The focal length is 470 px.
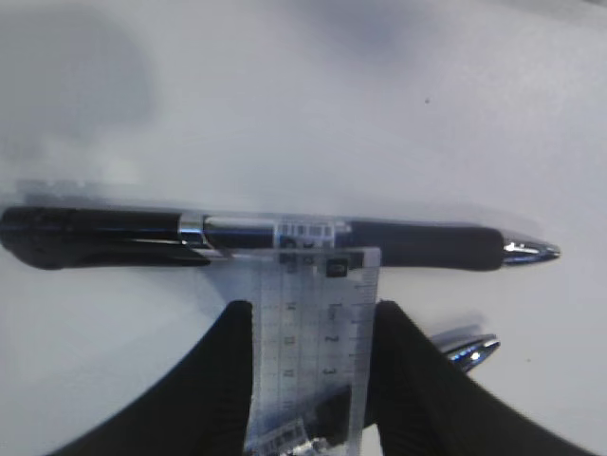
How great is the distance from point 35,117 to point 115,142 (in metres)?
0.019

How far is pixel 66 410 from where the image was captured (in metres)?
0.137

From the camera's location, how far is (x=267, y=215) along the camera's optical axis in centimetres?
12.2

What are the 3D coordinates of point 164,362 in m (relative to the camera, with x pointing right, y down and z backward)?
(-0.040, 0.043, -0.133)

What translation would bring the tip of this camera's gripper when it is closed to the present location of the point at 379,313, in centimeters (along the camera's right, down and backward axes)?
(1.6, -0.8, 1.1)

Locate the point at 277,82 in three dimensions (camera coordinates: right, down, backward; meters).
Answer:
(-0.006, -0.031, -0.113)

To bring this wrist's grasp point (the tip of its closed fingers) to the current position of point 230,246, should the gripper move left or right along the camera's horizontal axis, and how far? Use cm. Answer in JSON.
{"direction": "left", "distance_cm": 2.0}

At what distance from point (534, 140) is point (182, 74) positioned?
0.289ft

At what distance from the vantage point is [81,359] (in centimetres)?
13.3

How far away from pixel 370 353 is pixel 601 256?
0.068 m

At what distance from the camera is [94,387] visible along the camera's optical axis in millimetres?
135

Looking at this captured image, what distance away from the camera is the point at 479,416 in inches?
2.78

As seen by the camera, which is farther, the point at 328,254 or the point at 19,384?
the point at 19,384

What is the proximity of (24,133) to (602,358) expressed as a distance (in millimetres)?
168

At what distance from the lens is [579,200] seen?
0.402 feet

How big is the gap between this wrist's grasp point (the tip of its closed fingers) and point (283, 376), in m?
0.016

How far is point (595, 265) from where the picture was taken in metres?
0.128

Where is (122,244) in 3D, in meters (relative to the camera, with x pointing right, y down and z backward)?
(-0.044, 0.008, -0.115)

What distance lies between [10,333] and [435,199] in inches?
4.78

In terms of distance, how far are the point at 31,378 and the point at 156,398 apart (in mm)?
80

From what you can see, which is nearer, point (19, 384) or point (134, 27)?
point (134, 27)

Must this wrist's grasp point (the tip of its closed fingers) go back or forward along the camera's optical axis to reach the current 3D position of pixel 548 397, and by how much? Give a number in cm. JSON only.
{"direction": "forward", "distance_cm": 1.9}

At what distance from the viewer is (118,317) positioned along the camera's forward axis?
129mm

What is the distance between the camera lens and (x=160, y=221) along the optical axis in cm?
11.5
